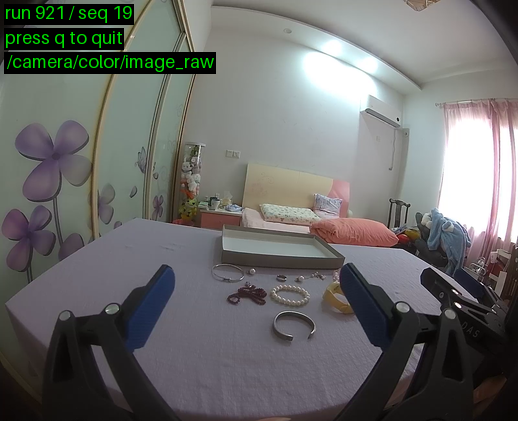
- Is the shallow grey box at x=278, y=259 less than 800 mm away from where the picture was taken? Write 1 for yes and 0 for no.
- 1
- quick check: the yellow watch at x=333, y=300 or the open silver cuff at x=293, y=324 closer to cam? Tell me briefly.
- It's the open silver cuff.
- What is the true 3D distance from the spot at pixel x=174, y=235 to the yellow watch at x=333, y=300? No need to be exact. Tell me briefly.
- ~461 mm
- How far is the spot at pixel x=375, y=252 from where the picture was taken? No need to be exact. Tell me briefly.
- About 688 mm.
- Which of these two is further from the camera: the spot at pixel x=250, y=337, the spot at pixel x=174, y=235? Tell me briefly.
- The farther one is the spot at pixel x=174, y=235.
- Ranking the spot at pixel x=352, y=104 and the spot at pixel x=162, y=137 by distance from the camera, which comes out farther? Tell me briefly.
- The farther one is the spot at pixel x=352, y=104.
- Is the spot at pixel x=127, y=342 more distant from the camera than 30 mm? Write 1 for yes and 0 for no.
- 1
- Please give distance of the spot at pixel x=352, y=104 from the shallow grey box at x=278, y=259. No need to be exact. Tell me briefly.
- ~3035 mm
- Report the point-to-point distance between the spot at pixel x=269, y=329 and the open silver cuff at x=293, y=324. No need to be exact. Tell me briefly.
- 43 mm
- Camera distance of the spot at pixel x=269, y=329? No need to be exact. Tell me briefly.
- That's 259 mm.
